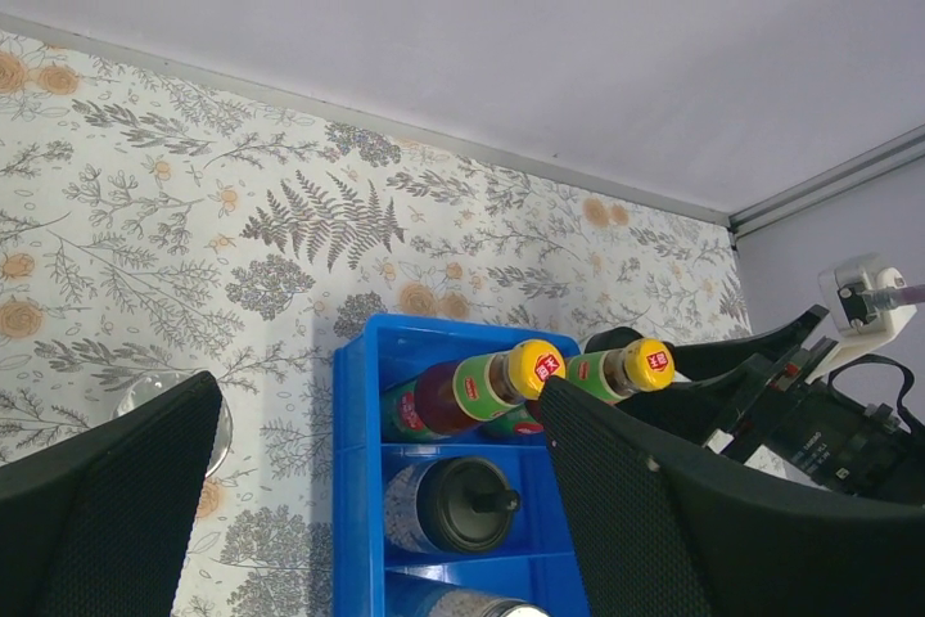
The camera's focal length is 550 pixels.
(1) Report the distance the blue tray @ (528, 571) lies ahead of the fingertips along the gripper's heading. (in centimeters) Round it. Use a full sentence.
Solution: In the gripper's forward direction, the gap from the tips to the blue tray @ (528, 571) measures 5cm.
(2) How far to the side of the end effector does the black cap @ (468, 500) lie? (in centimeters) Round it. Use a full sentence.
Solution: To line the gripper up with the black cap @ (468, 500), it needs to move 5cm right.
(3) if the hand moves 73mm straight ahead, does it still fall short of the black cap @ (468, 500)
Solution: No.
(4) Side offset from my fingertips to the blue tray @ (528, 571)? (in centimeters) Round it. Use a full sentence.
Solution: Lining my fingers up with the blue tray @ (528, 571) takes a sideways move of 12cm right.
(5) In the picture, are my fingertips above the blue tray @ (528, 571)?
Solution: Yes.
